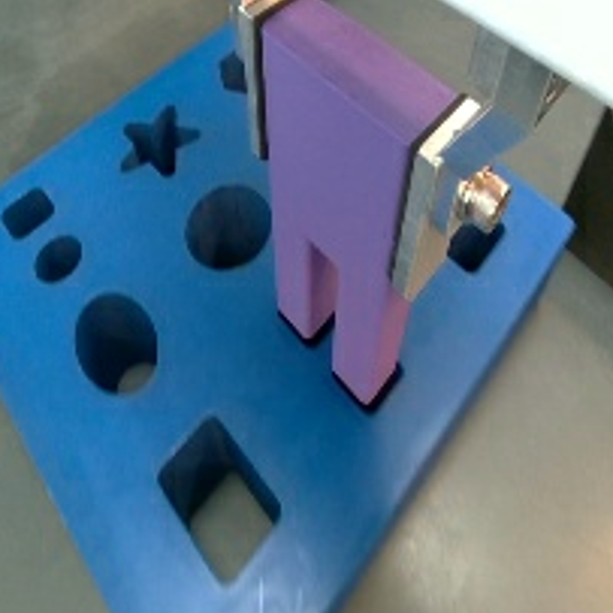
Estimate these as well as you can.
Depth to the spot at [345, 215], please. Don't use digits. six inches
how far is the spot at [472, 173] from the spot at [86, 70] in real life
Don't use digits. twelve inches
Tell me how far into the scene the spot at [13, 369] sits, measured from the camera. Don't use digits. eight inches
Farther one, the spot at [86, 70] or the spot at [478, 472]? the spot at [86, 70]
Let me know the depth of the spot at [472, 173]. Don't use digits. four inches
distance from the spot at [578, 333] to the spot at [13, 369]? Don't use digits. eleven inches
